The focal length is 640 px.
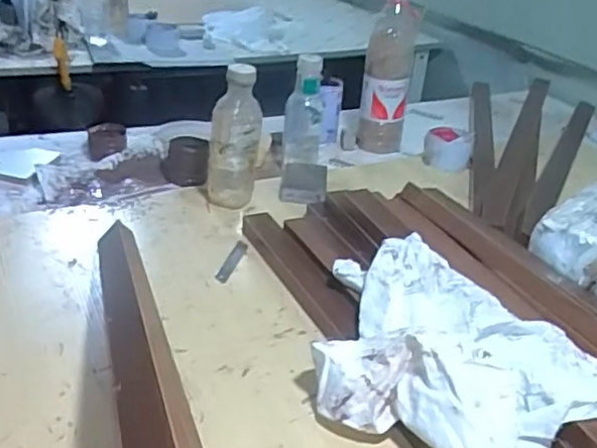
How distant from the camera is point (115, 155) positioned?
3.528ft

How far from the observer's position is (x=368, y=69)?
1247 mm

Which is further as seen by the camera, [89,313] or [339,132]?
[339,132]

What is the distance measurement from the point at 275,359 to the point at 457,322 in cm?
19.6

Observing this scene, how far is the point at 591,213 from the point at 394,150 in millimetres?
511

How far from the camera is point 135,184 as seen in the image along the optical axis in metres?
1.022

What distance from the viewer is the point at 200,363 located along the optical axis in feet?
2.213

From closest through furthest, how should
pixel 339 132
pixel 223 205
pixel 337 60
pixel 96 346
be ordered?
pixel 96 346 < pixel 223 205 < pixel 339 132 < pixel 337 60

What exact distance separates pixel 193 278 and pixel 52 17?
3.513 ft

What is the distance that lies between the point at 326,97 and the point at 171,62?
59.5 centimetres

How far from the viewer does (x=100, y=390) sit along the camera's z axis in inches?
24.63

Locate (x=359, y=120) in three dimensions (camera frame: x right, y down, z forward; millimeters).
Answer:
(119, -202, 1257)

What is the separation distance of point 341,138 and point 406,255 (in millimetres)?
574

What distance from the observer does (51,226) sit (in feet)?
2.885

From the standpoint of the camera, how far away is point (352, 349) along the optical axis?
647 mm

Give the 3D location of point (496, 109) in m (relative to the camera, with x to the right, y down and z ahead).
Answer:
(0.470, -0.271, 1.519)

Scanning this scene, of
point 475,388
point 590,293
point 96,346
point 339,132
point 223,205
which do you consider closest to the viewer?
point 475,388

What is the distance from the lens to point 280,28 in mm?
1997

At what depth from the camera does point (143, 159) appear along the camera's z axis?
3.555 feet

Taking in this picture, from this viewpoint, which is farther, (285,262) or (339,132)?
(339,132)

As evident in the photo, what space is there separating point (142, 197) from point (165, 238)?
0.394 ft

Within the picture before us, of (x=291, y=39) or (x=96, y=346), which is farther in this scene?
(x=291, y=39)

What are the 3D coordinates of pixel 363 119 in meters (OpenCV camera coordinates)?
(0.127, -0.204, 1.254)
